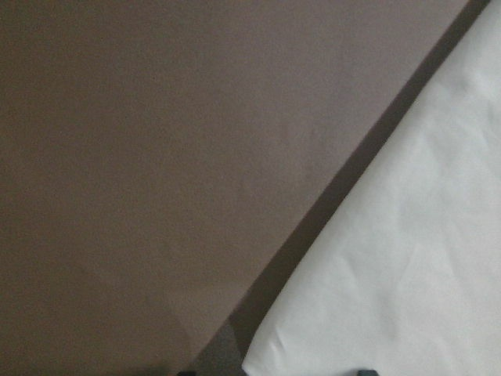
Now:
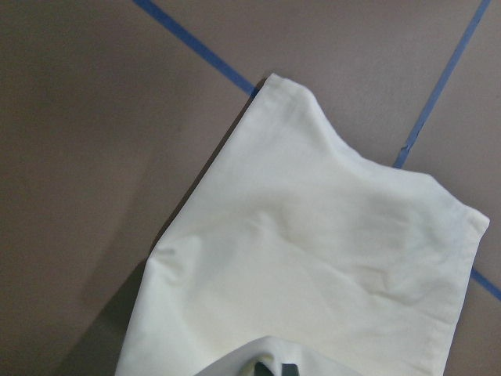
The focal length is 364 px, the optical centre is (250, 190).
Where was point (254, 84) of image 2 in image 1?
out of view
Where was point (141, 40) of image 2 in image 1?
out of view
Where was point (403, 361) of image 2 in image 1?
out of view
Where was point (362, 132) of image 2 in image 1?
out of view
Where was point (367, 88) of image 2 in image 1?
out of view
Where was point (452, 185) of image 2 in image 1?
out of view
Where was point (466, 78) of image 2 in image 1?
out of view
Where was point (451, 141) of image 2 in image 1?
out of view
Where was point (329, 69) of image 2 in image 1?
out of view
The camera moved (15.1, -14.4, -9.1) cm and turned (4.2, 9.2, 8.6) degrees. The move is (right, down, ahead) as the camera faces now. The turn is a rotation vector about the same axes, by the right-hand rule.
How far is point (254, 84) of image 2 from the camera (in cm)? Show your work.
Match in image 1: out of view, so can't triangulate
Depth by eye ~ 31.6 cm
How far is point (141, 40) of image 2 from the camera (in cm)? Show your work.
Match in image 1: out of view, so can't triangulate
Depth by eye ~ 28.7 cm
